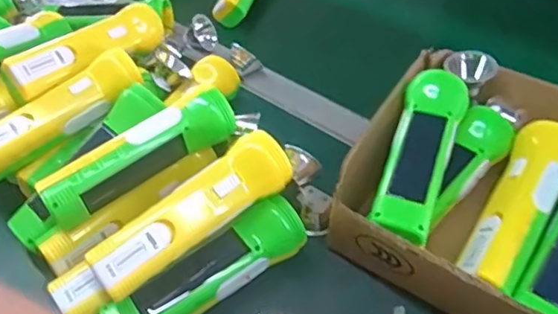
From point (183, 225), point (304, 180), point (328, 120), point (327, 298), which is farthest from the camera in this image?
point (328, 120)

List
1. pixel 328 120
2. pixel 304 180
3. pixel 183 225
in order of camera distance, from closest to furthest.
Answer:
pixel 183 225
pixel 304 180
pixel 328 120

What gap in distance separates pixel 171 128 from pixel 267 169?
8.4cm

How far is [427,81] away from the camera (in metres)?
0.49

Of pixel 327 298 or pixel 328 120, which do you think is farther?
pixel 328 120

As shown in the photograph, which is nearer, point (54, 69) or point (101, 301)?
point (101, 301)

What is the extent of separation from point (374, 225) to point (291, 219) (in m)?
0.07

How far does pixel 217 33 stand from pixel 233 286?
0.37 m

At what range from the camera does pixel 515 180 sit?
17.92 inches

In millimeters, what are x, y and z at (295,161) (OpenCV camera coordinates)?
(14, 3, 478)

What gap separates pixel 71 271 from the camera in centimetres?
41.4

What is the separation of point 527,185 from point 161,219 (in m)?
0.28

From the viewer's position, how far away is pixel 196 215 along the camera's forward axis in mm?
404

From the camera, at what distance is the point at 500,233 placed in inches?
16.74

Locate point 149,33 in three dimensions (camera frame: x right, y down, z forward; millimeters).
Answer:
(-133, -128, 558)

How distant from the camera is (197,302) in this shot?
408 mm

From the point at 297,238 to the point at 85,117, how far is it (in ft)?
0.71

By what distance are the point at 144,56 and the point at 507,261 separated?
39.2cm

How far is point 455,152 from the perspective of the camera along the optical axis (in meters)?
0.48

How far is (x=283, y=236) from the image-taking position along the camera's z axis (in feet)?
1.45

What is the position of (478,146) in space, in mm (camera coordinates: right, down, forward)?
(166, -10, 478)

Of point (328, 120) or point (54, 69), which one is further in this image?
point (328, 120)

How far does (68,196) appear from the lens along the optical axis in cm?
40.6
